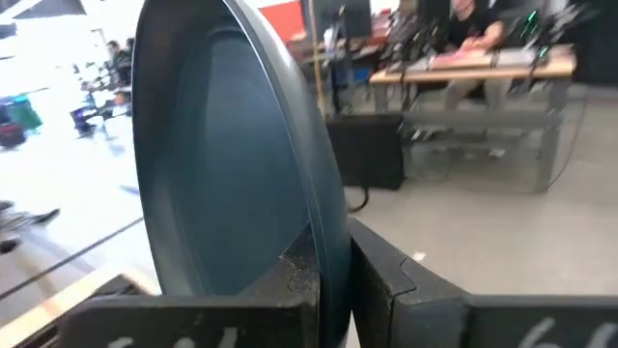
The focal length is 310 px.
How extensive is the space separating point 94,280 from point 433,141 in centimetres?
251.9

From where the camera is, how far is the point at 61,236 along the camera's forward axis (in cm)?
263.8

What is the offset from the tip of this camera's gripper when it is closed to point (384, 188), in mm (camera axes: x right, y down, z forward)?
(609, 93, 2402)

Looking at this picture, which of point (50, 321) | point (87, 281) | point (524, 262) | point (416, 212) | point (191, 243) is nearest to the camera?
point (191, 243)

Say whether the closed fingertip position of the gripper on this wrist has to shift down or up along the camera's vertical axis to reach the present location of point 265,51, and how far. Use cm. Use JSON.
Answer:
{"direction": "up", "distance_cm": 5.0}

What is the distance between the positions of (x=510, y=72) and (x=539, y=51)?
0.502 meters

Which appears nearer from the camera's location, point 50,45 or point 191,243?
point 191,243

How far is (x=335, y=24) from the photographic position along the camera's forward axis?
263.7 cm

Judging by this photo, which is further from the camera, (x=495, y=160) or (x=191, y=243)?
(x=495, y=160)

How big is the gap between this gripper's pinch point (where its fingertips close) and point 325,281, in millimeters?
37

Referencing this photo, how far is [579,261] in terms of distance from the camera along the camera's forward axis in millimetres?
1612

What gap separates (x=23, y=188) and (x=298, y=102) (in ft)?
16.258

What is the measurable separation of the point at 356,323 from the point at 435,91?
296.4 centimetres

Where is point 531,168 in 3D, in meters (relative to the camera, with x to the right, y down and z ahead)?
(1.798, -0.050, 2.490)

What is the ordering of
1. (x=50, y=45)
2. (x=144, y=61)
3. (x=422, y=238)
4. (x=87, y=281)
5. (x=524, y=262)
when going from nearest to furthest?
(x=144, y=61), (x=87, y=281), (x=524, y=262), (x=422, y=238), (x=50, y=45)

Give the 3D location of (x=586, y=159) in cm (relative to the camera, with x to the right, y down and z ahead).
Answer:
(222.9, -12.0, 247.5)

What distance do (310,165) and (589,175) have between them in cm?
303.1

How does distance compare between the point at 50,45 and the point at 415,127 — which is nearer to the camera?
the point at 415,127

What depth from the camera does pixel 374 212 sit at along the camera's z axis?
228.3 centimetres

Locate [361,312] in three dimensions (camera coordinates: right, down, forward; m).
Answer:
(0.015, 0.038, 0.085)

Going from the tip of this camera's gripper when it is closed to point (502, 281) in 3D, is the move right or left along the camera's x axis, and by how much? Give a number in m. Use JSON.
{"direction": "right", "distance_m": 0.978}

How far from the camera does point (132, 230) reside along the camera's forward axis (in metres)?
2.564

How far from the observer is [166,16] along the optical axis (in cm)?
15.3

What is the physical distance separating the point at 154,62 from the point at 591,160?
10.689ft

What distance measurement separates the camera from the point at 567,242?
1746 mm

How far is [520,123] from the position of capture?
2177 millimetres

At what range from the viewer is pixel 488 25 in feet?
7.877
